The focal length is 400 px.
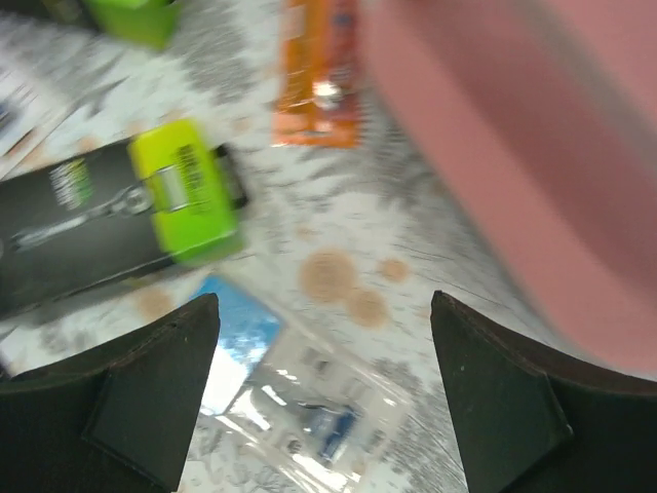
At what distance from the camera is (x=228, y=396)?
31.0 cm

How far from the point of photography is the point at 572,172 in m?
0.320

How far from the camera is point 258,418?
1.017 feet

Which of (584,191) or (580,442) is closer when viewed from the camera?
(580,442)

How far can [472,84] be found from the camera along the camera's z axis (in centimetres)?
33.4

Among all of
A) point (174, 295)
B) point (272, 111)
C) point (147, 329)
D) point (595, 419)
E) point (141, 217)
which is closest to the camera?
point (595, 419)

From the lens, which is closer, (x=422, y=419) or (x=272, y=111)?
(x=422, y=419)

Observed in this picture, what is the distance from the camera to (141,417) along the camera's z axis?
0.087 meters

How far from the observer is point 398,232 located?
1.112 ft

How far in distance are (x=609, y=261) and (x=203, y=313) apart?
31.1 cm

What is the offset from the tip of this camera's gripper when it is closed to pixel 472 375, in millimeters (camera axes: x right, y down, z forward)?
(40, 14, -43)

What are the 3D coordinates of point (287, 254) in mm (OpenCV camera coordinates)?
(-34, 3, 334)

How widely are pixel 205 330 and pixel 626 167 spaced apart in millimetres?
320

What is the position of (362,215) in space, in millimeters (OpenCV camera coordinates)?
(29, -30, 341)

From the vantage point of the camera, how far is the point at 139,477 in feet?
0.284

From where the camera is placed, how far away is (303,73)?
13.73 inches

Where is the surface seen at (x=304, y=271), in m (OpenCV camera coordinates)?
(-0.020, 0.017, 0.331)

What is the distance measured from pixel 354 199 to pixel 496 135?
4.97 inches

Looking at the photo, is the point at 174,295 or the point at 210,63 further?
the point at 210,63

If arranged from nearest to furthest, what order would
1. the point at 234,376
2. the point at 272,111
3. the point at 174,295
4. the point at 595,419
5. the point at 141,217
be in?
1. the point at 595,419
2. the point at 141,217
3. the point at 234,376
4. the point at 174,295
5. the point at 272,111

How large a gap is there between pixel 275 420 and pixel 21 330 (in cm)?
21.5

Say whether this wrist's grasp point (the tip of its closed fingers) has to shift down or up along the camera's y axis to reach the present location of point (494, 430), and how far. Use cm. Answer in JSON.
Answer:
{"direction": "down", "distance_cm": 2.3}

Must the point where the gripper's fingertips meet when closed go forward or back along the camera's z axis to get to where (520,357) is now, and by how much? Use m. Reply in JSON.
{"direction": "back", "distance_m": 0.063}

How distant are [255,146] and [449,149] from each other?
0.535 feet

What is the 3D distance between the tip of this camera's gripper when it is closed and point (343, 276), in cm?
18.3

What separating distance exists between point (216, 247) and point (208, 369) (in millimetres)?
167

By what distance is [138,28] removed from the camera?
344 mm
